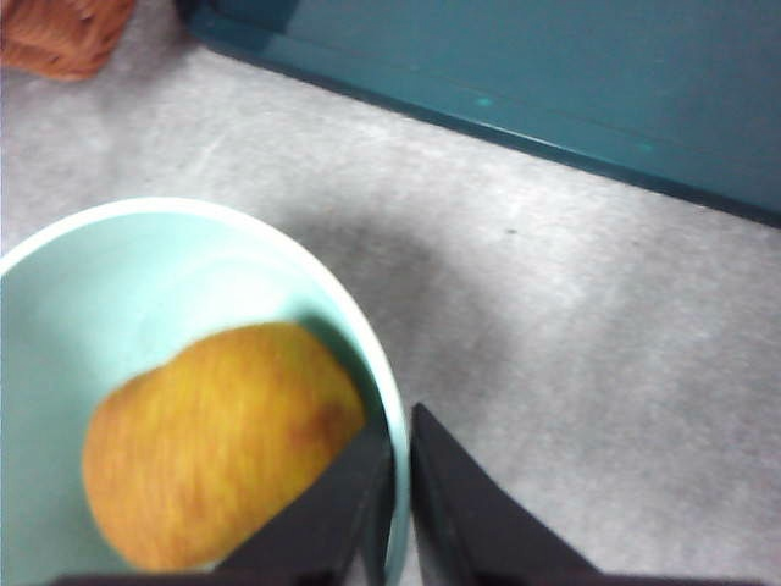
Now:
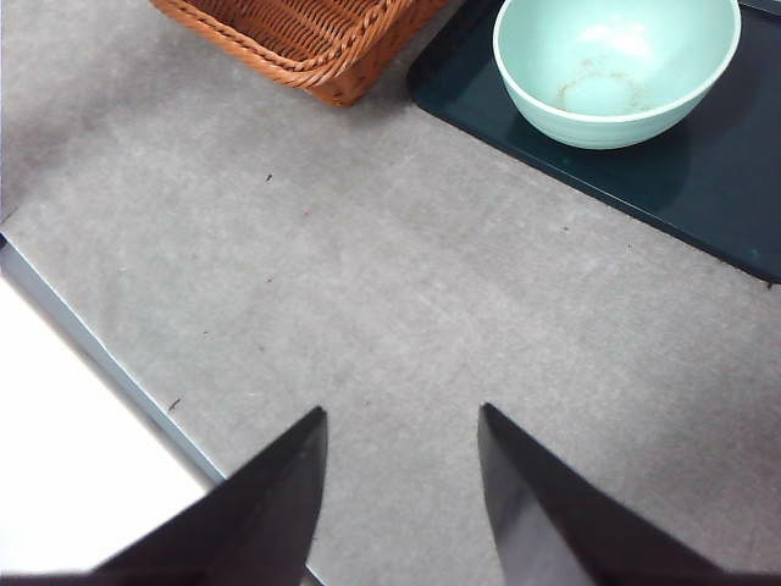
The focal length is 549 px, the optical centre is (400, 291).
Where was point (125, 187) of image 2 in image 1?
out of view
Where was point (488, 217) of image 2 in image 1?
[369, 238]
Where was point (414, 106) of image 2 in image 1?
[201, 51]
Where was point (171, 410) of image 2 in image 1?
out of view
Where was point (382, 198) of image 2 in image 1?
hidden
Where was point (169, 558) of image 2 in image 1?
on the gripper
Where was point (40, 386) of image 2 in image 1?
out of view
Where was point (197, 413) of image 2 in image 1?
out of view
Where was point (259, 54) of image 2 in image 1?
out of view
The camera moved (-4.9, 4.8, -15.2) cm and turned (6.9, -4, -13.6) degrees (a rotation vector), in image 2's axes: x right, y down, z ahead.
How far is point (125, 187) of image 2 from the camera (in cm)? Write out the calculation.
In image 1: out of view, so can't triangulate
Depth by eye ≈ 40.5 cm
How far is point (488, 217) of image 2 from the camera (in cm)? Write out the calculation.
In image 1: (369, 238)
Lens distortion: small
Without the rotation = (369, 238) rotated by (-6.9, 4, 13.6) degrees = (413, 302)
Shift in y = 302 - 217 = 85 px
Pixels from centre = 302 - 291 = 11 px
Depth = (focal length × move down - pixels from centre × move ahead) / shift = (549 × 4.8 - 11 × (-15.2)) / 85 = (2635.2 - (-167.2)) / 85 = 2802.4 / 85 = 33.0 cm
